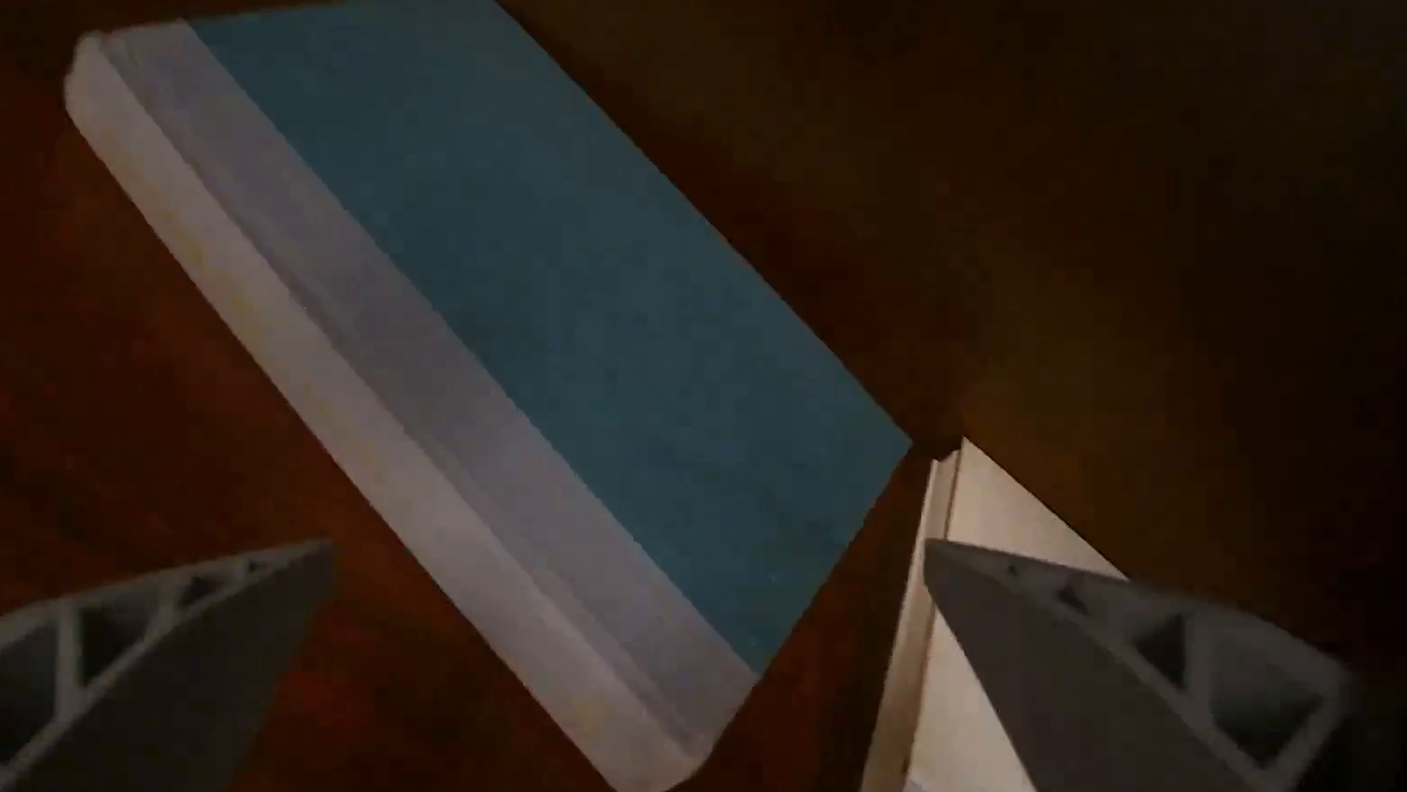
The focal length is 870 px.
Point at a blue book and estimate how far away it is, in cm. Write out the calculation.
Position in the image: (619, 452)
Edges: (247, 14), (783, 640)
Apparent size = √((783 − 247)² + (640 − 14)²) = 824 px
Real size ≈ 23.9 cm
Distance = focal length × real size ÷ apparent size = 870 × 23.9 ÷ 824 = 25.2 cm
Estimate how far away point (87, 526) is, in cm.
17.8
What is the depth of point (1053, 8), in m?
0.27
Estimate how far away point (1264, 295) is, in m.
0.28
